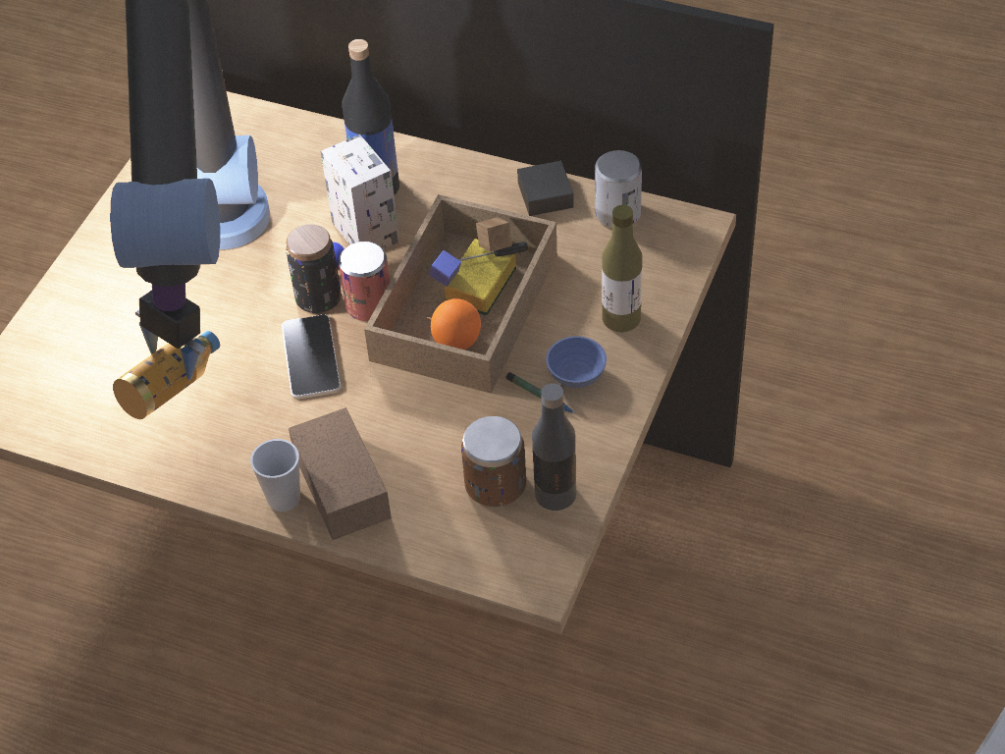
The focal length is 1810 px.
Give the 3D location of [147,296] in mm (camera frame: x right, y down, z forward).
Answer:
(-469, -107, 2397)

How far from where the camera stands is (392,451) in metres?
2.663

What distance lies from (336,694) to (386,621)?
0.573 ft

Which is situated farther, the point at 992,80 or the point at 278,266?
the point at 992,80

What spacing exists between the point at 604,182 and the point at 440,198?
0.262m

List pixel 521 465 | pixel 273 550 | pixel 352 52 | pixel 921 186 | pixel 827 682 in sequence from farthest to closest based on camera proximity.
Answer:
pixel 921 186, pixel 273 550, pixel 827 682, pixel 352 52, pixel 521 465

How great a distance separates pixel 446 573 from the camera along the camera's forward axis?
99.30 inches

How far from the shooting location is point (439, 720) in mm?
3265

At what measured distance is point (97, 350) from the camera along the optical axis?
2.813m

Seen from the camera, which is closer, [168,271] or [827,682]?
[168,271]

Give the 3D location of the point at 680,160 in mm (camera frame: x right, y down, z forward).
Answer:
(296, -360, 3018)

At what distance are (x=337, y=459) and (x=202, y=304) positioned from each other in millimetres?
441

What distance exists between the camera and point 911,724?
322.1 centimetres

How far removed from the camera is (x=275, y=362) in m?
2.781

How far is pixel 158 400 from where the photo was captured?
2425mm

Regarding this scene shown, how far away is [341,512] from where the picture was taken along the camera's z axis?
252.7 cm

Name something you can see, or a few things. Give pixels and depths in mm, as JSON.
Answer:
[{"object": "cup", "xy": [278, 473], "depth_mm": 2610}, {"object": "cube", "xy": [494, 234], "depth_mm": 2814}]

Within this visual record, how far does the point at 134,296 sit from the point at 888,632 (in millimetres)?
1499
